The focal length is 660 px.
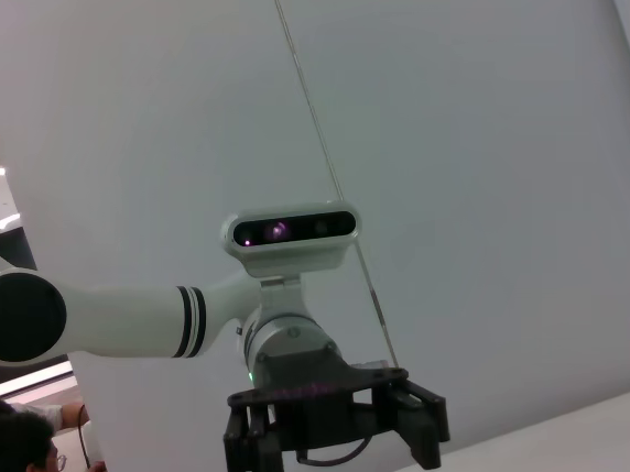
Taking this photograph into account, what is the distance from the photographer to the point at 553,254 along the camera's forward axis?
2.486ft

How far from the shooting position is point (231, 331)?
0.742 m

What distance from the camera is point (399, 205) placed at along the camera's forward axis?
2.472 feet

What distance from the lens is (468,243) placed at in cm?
75.6

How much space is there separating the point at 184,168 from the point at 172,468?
13.04 inches

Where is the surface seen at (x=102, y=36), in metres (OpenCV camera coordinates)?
(-0.235, -0.222, 0.746)

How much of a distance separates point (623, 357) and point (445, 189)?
27.6 cm

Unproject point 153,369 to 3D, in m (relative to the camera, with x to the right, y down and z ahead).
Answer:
(-0.177, 0.147, 0.739)

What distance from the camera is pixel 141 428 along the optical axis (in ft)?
2.426

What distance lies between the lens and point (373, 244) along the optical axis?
75.4 cm

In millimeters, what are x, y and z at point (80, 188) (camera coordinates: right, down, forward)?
(-260, -53, 747)

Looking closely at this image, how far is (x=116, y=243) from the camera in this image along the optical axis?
0.748 m

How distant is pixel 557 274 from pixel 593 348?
0.092 metres

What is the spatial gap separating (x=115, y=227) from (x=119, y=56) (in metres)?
0.190

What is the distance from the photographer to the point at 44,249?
748 millimetres

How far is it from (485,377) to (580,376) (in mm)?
108

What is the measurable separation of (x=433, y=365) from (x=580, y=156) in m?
0.289

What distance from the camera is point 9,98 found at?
745 millimetres
